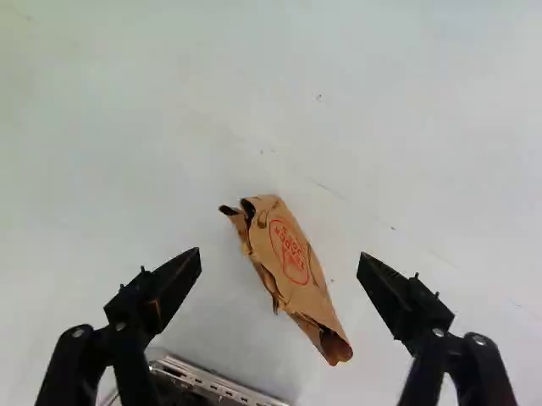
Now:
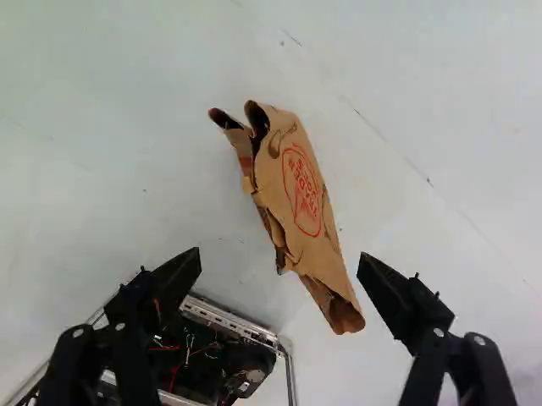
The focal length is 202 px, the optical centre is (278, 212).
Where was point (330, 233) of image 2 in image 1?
[319, 282]
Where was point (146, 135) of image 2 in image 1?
[165, 224]
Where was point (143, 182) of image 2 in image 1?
[161, 261]
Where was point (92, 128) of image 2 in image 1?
[124, 223]
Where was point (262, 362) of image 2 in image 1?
out of view
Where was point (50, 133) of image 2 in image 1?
[89, 231]
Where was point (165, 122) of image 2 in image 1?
[181, 213]
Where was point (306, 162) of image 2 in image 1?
[289, 228]
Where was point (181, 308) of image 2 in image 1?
[192, 382]
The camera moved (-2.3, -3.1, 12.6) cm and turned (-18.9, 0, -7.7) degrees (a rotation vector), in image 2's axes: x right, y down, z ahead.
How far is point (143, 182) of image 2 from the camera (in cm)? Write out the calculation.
Same point in image 1: (161, 261)
Lens distortion: small
With the camera's turn undone = (161, 261) rotated by (18.9, 0, 7.7) degrees = (161, 178)
Parallax in x = 161 - 143 = 18 px
Pixels from centre = 161 - 278 = -117 px
Depth = (focal length * move right - pixels from centre * move ahead) / parallax = (202 * (-2.3) - (-117) * 12.6) / 18 = (-464.6 - (-1474.2)) / 18 = 1009.6 / 18 = 56.1 cm
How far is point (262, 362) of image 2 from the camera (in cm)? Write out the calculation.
Same point in image 1: out of view, so can't triangulate
Depth by eye ≈ 61.6 cm
